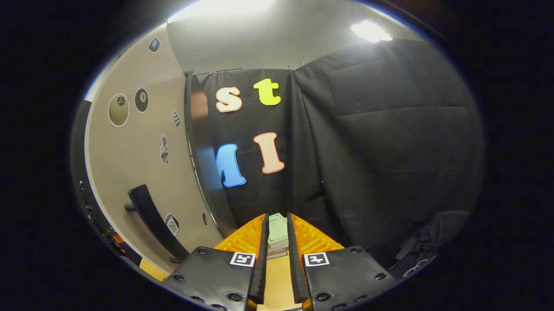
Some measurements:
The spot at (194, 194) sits 292 mm from the camera.
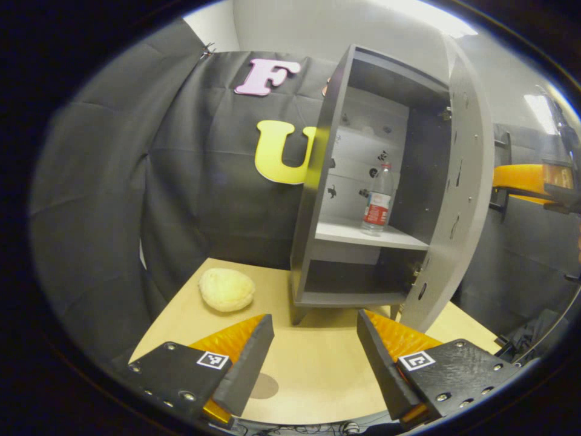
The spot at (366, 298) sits 486 mm from the camera.
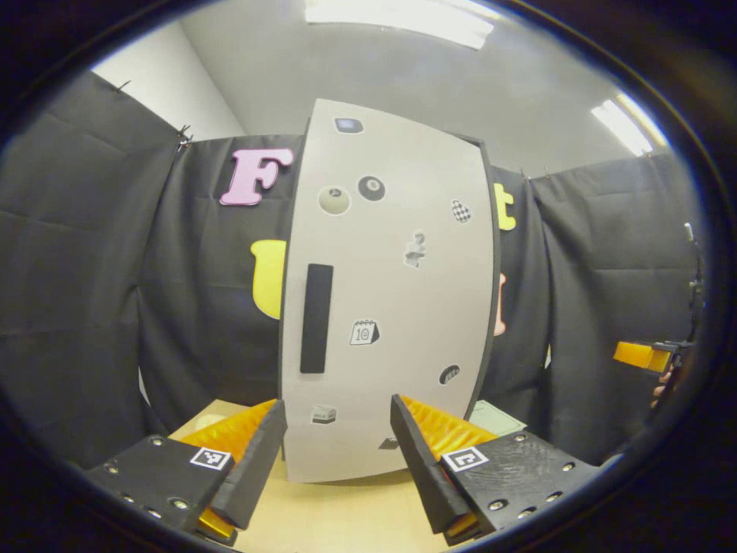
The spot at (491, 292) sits 447 mm from the camera.
